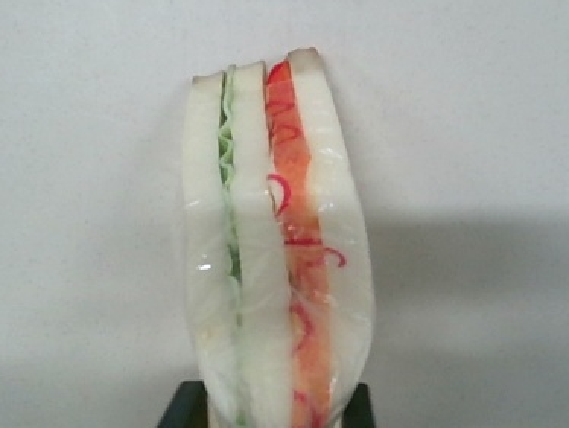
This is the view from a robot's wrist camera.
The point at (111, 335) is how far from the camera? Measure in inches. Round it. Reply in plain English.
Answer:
Along the camera's viewing axis, the point at (111, 335) is 9 in out.
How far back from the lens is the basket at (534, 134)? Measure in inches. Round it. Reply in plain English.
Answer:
I can't see the basket here.
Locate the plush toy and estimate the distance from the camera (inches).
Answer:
I can't spot any plush toy.
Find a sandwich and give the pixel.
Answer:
(270, 261)
